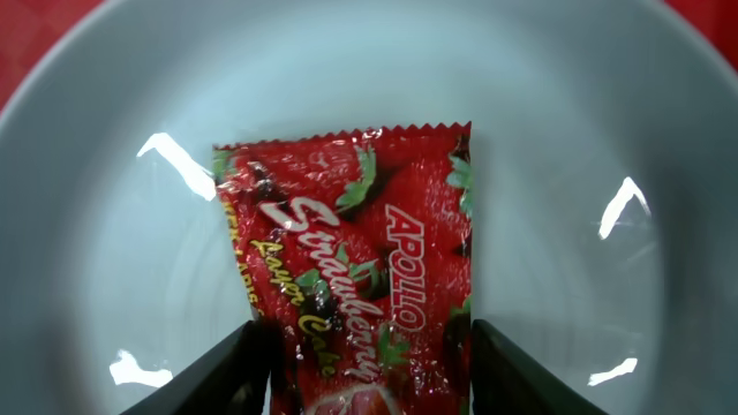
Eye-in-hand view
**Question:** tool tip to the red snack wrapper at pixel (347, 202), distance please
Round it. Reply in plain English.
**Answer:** The red snack wrapper at pixel (347, 202) sits 4 cm from the gripper's fingertips.

